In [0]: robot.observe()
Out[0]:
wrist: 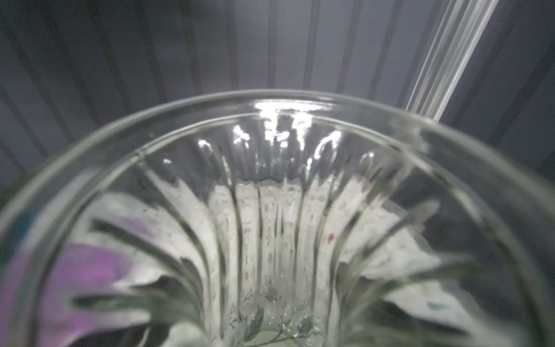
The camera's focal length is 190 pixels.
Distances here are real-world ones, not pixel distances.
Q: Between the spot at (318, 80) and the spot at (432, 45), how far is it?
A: 17.3 cm
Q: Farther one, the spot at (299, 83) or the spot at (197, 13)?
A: The spot at (299, 83)
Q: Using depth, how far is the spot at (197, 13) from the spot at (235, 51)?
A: 6.0 cm
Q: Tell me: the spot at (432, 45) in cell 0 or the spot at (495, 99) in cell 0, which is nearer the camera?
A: The spot at (495, 99) in cell 0
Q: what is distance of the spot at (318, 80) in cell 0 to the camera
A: 30.6 cm
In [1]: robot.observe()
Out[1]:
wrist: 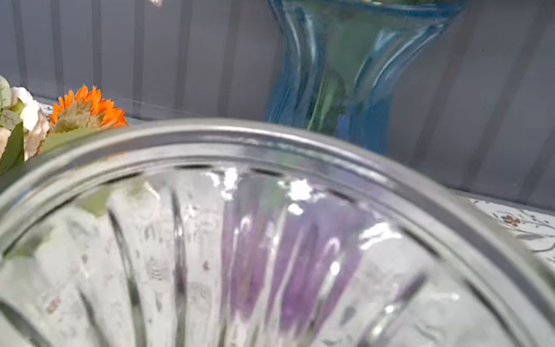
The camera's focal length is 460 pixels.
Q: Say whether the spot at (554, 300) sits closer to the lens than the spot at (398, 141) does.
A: Yep
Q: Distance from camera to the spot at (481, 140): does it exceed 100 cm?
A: Nope
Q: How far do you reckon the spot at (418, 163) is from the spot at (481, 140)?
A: 6.3 cm
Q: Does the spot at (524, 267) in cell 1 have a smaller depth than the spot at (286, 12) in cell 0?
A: Yep
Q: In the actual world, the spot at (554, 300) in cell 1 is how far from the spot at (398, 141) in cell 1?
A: 48.3 cm
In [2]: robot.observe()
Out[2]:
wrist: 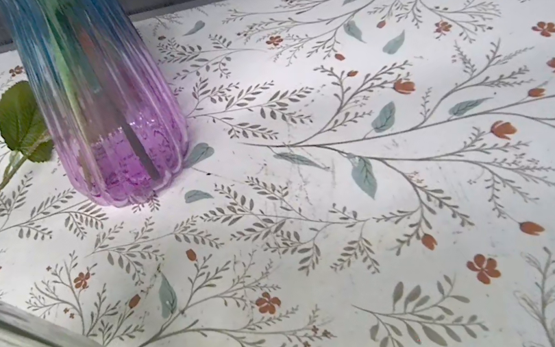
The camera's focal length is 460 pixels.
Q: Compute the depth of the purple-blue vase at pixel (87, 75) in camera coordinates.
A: 27.5 cm
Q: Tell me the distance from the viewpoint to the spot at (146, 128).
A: 31.8 cm
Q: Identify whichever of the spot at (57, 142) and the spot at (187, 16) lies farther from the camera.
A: The spot at (187, 16)
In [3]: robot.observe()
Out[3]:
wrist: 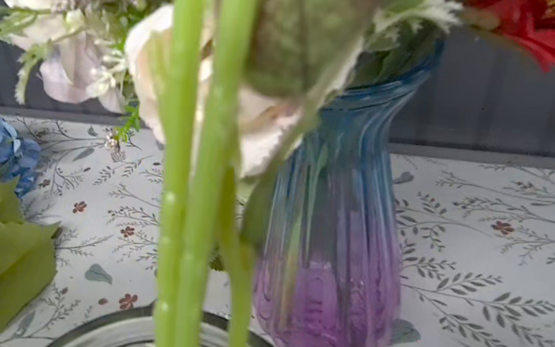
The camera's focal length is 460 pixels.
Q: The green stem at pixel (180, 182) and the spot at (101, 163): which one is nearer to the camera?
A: The green stem at pixel (180, 182)
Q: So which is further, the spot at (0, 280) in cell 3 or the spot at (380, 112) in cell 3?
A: The spot at (0, 280) in cell 3
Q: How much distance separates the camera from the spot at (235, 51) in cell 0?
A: 27.7 cm
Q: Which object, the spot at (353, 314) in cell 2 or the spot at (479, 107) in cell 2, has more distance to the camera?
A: The spot at (479, 107) in cell 2
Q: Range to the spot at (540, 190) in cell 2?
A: 33.7 cm
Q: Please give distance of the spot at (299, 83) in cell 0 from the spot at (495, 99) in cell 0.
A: 25.0 cm
